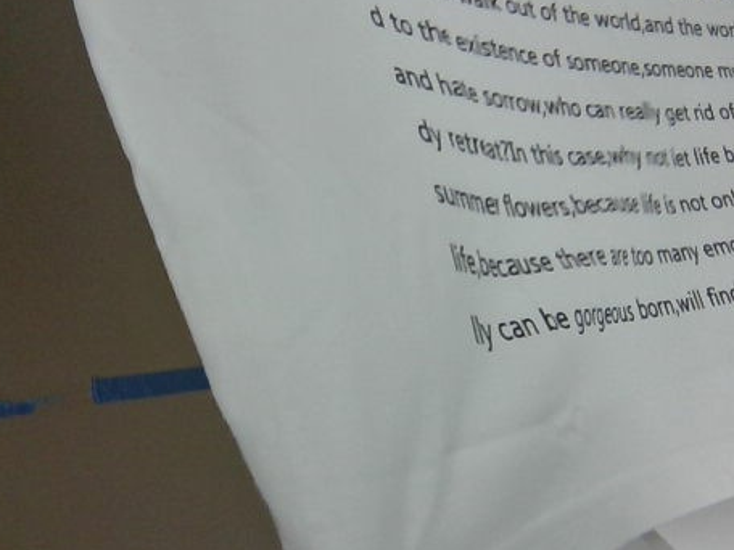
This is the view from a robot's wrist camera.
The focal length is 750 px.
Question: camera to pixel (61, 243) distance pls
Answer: It's roughly 10.8in from the lens.

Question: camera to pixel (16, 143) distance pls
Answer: It's roughly 10.4in from the lens.

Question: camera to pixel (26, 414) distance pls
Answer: It's roughly 10.7in from the lens.

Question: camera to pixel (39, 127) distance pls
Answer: It's roughly 10.5in from the lens.

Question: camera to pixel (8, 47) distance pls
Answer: It's roughly 10.3in from the lens.

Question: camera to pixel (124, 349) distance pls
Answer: It's roughly 11.3in from the lens.

